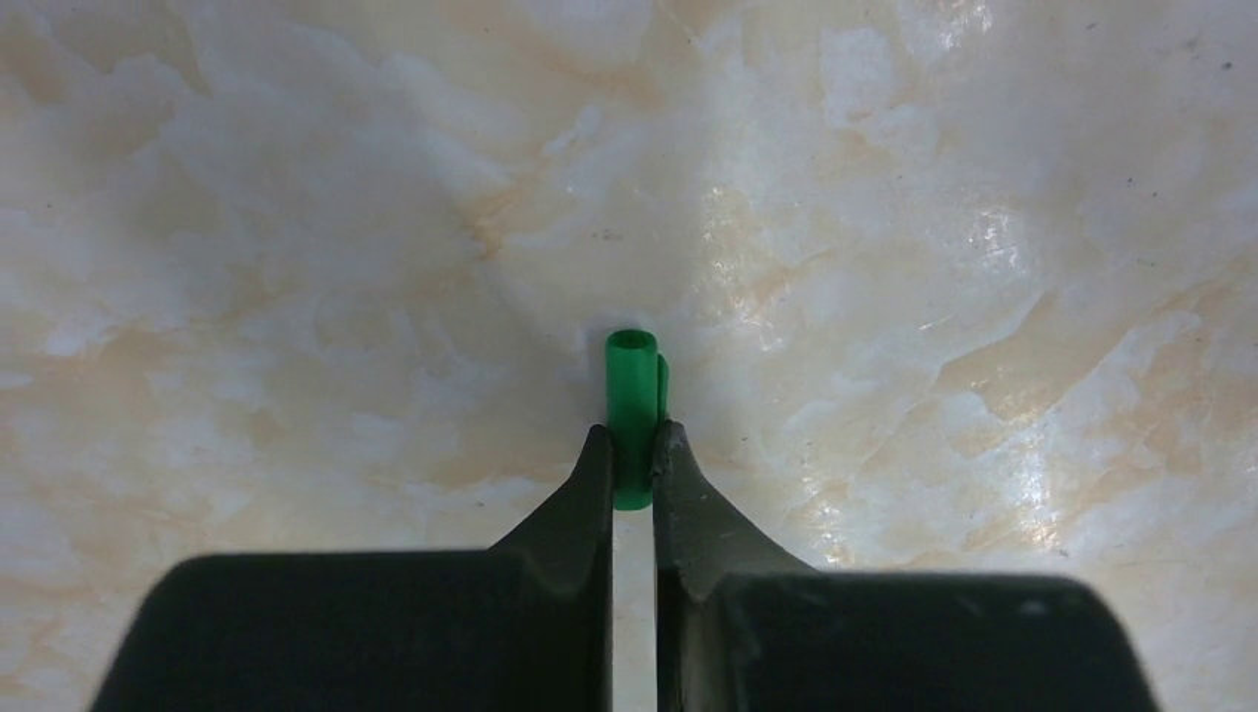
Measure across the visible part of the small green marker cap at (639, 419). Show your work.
Physical size ≈ 1.2 cm
Endpoints: (607, 419), (663, 419)
Apparent size = 663 - 607 = 56 px
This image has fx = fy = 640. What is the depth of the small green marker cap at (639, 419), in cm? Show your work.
Distance from the camera = focal length * physical size / apparent size = 640 * 1.2 / 56 = 13.7 cm
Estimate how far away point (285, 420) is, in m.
0.15
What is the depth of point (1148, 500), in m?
0.17
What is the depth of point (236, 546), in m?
0.16
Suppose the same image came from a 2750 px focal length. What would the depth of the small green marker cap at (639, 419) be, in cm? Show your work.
Distance from the camera = focal length * physical size / apparent size = 2750 * 1.2 / 56 = 58.9 cm
